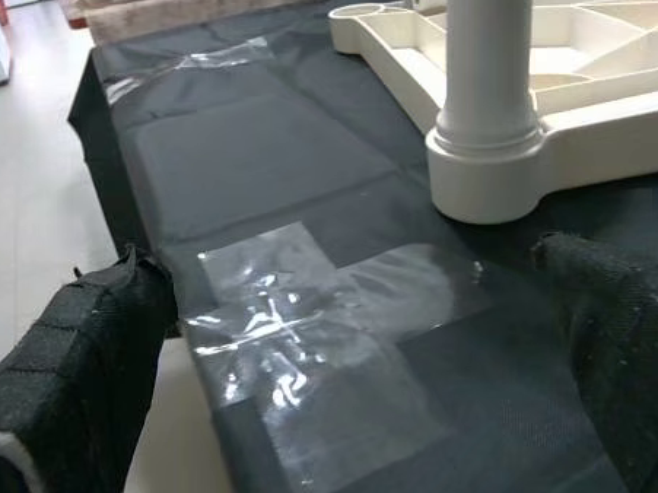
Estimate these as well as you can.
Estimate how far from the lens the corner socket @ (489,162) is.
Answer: Approximately 25.5 centimetres.
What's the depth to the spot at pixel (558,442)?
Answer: Approximately 18.0 centimetres.
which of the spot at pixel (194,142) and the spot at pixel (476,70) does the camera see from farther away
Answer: The spot at pixel (194,142).
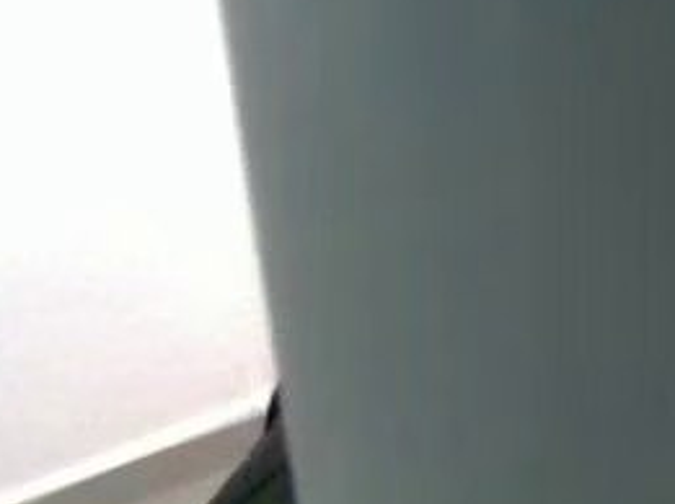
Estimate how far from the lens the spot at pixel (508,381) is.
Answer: Approximately 4.9 centimetres.
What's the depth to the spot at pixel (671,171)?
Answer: Approximately 4.2 centimetres.
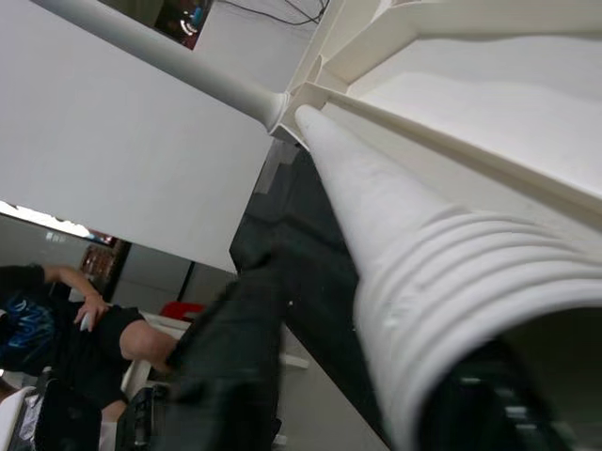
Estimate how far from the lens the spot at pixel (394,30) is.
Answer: Approximately 28.8 centimetres.
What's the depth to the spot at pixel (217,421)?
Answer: Approximately 6.4 centimetres.
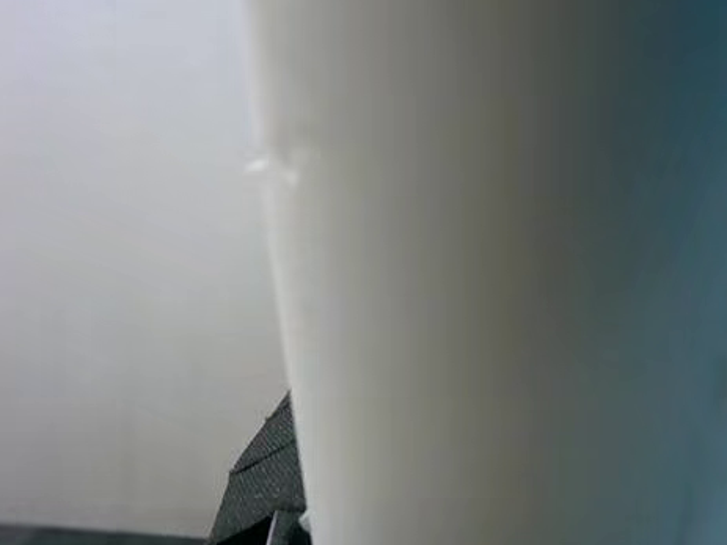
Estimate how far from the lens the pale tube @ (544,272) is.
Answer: Approximately 4.6 centimetres.
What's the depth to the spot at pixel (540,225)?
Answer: Approximately 4.4 centimetres.
